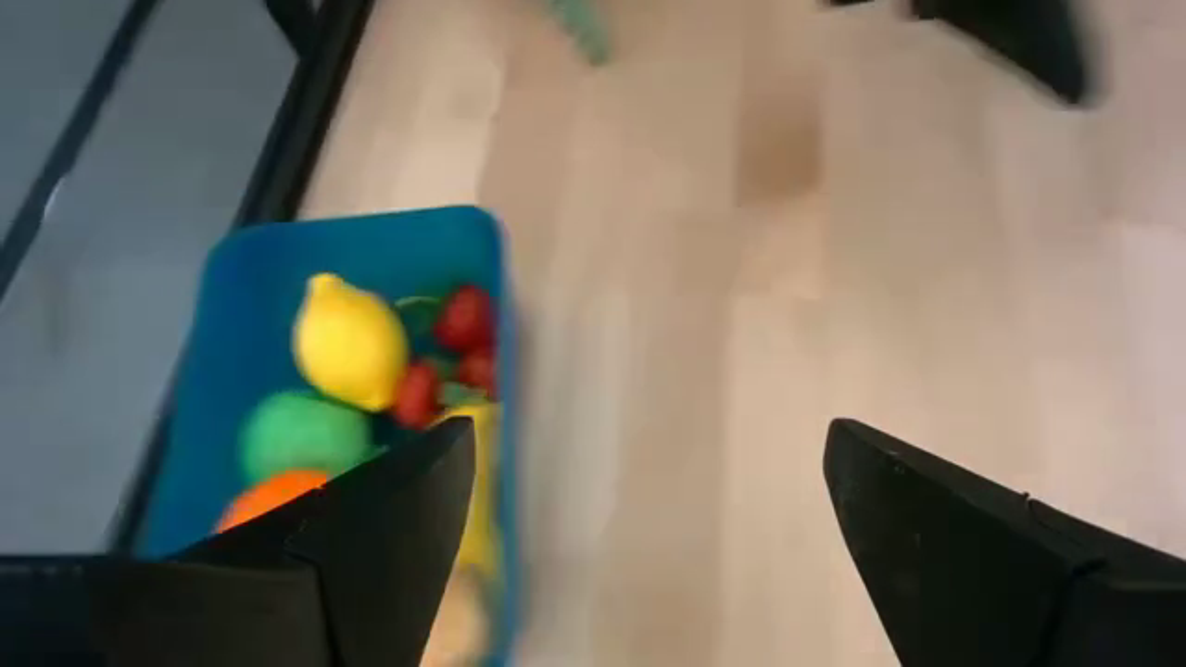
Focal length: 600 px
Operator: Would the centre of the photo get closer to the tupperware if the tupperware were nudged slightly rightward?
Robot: Yes.
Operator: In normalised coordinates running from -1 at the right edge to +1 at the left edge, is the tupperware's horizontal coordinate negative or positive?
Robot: Positive.
